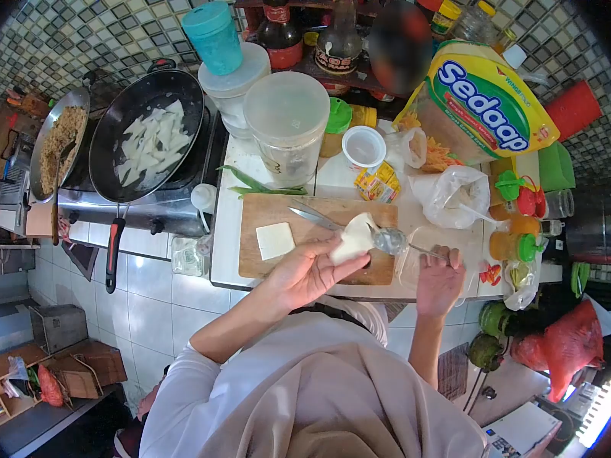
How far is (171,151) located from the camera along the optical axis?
0.461m

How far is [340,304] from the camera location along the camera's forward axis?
39.8 centimetres

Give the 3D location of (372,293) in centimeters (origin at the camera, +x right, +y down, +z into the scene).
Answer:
(12.9, 12.2, 42.6)

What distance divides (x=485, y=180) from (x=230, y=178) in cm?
47.6

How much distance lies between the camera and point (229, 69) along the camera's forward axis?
0.218 meters

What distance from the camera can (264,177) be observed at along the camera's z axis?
42.9 centimetres

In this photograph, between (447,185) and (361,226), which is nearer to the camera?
(361,226)

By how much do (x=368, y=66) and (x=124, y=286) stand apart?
5.958 feet

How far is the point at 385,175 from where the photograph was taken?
424mm

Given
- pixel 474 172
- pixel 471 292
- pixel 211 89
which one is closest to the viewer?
pixel 211 89

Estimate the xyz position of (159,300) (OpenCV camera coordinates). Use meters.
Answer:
(-0.942, 0.463, 1.258)

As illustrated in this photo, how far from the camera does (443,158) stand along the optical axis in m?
0.350

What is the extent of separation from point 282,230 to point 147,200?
40.0 cm

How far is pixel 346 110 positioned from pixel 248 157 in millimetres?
209

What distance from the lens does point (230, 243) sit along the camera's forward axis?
16.53 inches

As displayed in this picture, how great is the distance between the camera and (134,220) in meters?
0.533

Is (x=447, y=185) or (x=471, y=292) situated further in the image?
(x=471, y=292)

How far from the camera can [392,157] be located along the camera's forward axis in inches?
16.62

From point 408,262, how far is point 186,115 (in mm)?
594

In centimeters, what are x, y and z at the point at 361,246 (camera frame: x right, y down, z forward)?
(6.1, 1.9, 24.9)

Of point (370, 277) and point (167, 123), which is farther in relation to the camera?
point (167, 123)

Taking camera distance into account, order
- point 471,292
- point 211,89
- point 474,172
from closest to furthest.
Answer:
point 211,89 < point 474,172 < point 471,292

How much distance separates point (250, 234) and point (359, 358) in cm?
23.9
